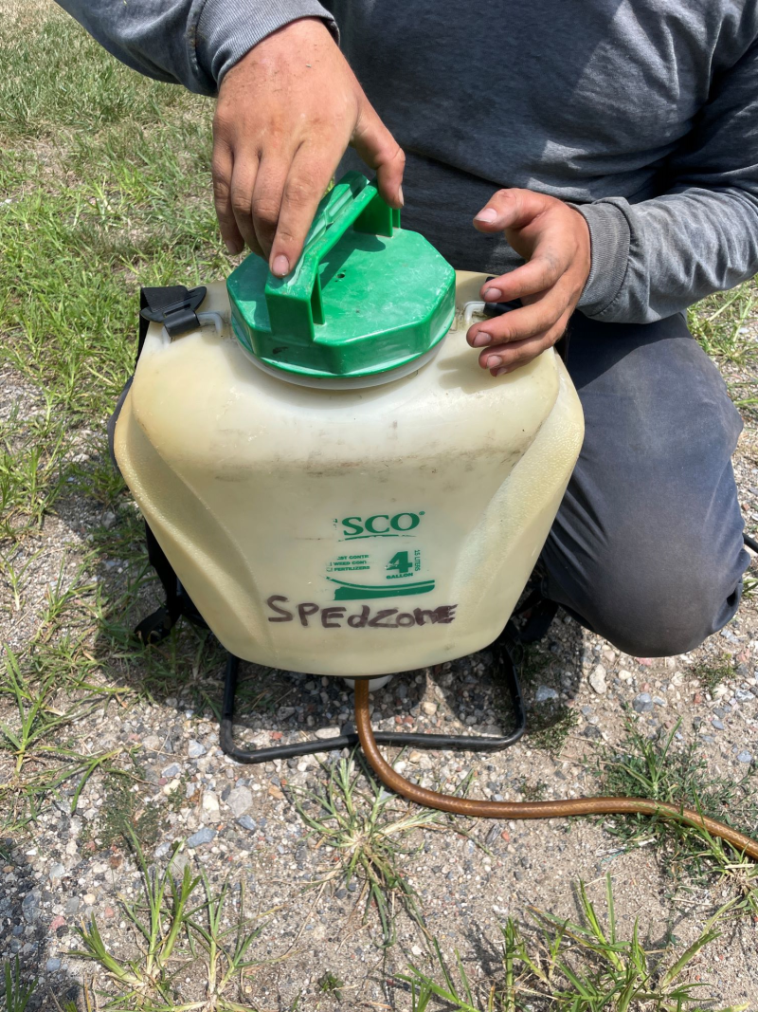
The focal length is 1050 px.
Roughly how far is the metal frame stand at <380, 736> from the green screw cap at <346, 293> in the actual scene (inches)? Use a full sentence.
The straight-line distance between the metal frame stand at <380, 736> and the green screw cap at <346, 293> is 19 inches.
Tell me the distance from the camera to the metal frame stand. I need it in inches. Use a full sentence.
The image puts the metal frame stand at a depth of 41 inches.
Where along the depth axis is the sleeve cuff at <604, 254>, counting from the camera (inches)? Use a full sentence.
From where the picture was taken, the sleeve cuff at <604, 254> is about 34 inches away.
Distance of the translucent tank at <346, 493> from camera < 20 inches?
nope
How far into the scene is the black shoulder strap at <176, 323>, counting from the camera (inches)? Use a full sentence.
From the viewpoint of this photo, the black shoulder strap at <176, 323> is 32 inches away.
